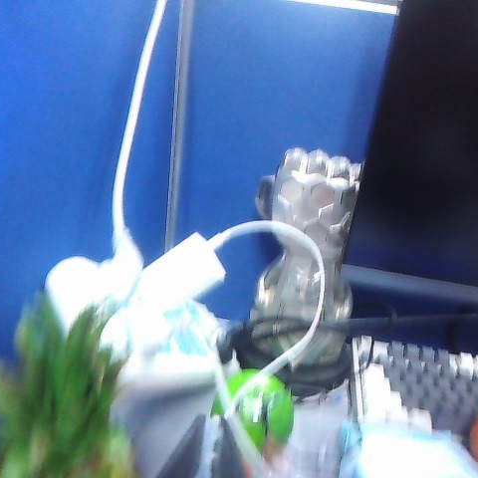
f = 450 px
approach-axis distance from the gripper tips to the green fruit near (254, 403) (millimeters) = 230
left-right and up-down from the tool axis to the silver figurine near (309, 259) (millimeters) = 66 right, then 184 down
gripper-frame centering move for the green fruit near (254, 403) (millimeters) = 6 right, then 258 down
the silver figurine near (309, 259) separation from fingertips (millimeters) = 416
